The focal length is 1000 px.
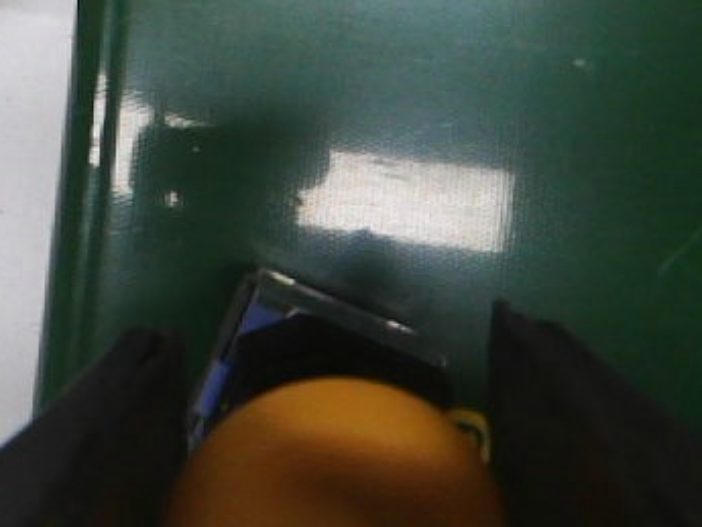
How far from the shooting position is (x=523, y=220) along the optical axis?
19.0 centimetres

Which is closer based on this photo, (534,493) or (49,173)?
(534,493)

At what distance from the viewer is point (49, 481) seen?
0.084m

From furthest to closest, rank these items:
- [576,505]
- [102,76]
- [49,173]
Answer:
1. [49,173]
2. [102,76]
3. [576,505]

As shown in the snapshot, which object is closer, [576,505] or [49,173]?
[576,505]

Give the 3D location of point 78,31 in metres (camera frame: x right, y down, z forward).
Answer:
(-0.052, -0.044, 0.185)

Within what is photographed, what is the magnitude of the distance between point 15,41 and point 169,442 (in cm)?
16.1

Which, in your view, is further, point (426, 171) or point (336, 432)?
point (426, 171)

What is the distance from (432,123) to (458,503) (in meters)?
0.090

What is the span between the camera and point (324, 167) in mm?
186

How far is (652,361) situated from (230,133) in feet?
0.299

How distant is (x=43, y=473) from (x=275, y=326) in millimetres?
95

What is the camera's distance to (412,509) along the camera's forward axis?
0.111m

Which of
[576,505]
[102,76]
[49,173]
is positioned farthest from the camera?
[49,173]

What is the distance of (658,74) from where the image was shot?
189mm

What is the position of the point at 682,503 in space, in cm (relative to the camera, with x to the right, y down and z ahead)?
(2.6, 1.9, 8.2)

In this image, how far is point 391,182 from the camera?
0.187 meters

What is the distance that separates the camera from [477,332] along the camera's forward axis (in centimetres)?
19.2

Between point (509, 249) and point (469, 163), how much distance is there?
0.018m

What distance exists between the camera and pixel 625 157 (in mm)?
190

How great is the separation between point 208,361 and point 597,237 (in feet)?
0.252

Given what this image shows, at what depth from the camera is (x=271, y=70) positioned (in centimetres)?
18.3

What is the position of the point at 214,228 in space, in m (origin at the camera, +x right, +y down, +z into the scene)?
(-0.025, -0.006, 0.186)
